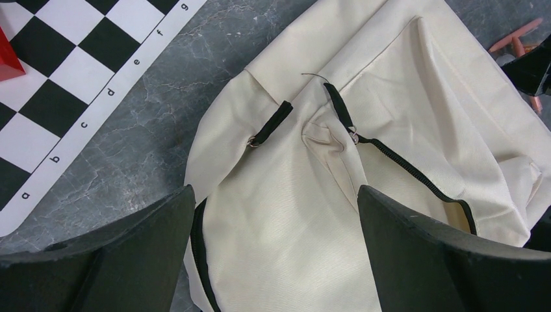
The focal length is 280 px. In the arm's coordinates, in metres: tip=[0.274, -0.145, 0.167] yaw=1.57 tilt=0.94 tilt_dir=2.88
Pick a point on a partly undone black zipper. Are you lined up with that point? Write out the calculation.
Partly undone black zipper: at (343, 115)
Where the gripper would land if it went straight down: (238, 180)
Error right in the image ≈ 0.089 m
Error up in the image ≈ 0.057 m
Image right, in the arm's axes = (cos(yaw), sin(yaw)) = (cos(1.57), sin(1.57)) = (0.001, 1.000)
Image up, in the arm's axes = (-sin(yaw), cos(yaw)) = (-1.000, 0.001)
Move = error right × image right + error up × image up = 0.089 × (0.001, 1.000) + 0.057 × (-1.000, 0.001) = (-0.057, 0.089) m
New position = tip + move = (0.274, -0.145) + (-0.057, 0.089) = (0.217, -0.056) m
Length of the move = √((-0.057)² + 0.089²) = 0.106 m
Lined up (within 0.02 m)? 0.106 ≥ 0.02, so no
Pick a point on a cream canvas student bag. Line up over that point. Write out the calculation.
Cream canvas student bag: at (416, 97)
Where the gripper would land if it went straight down: (238, 180)
Error right in the image ≈ 0.174 m
Error up in the image ≈ 0.079 m
Image right, in the arm's axes = (cos(yaw), sin(yaw)) = (cos(1.57), sin(1.57)) = (0.001, 1.000)
Image up, in the arm's axes = (-sin(yaw), cos(yaw)) = (-1.000, 0.001)
Move = error right × image right + error up × image up = 0.174 × (0.001, 1.000) + 0.079 × (-1.000, 0.001) = (-0.079, 0.174) m
New position = tip + move = (0.274, -0.145) + (-0.079, 0.174) = (0.195, 0.029) m
Length of the move = √((-0.079)² + 0.174²) = 0.191 m
Lined up before the move (within 0.02 m)? 0.191 ≥ 0.02, so no
